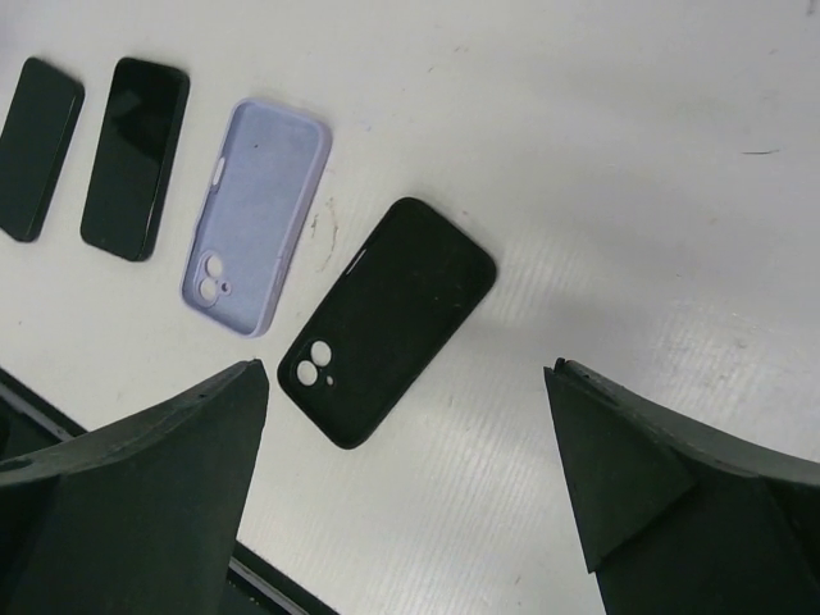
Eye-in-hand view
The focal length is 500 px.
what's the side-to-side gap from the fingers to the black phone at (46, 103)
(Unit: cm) Left 30.1 cm.
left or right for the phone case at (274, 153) Left.
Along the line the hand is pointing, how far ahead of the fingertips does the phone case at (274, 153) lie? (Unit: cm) 20.8 cm.
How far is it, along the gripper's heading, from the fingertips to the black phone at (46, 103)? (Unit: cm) 31.0 cm.
